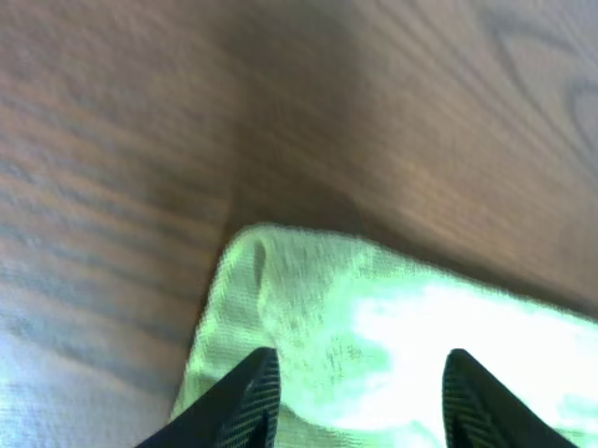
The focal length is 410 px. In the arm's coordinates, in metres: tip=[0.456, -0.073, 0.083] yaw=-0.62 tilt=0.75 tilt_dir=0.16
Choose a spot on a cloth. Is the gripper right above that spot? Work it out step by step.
Cloth: pixel (363, 315)
Where the gripper would land: (235, 310)
Error right in the picture ≈ 0.051 m
Error up in the picture ≈ -0.003 m
Picture right, in the arm's axes = (cos(yaw), sin(yaw)) = (cos(-0.62), sin(-0.62)) = (0.814, -0.581)
Picture up, in the arm's axes = (-sin(yaw), cos(yaw)) = (0.581, 0.814)
Move = error right × picture right + error up × picture up = 0.051 × (0.814, -0.581) + (-0.003) × (0.581, 0.814) = (0.040, -0.032) m
New position = tip + move = (0.456, -0.073) + (0.040, -0.032) = (0.496, -0.105) m
Distance to move = √(0.040² + (-0.032)²) = 0.051 m
Lined up (within 0.02 m)? 0.051 ≥ 0.02, so no
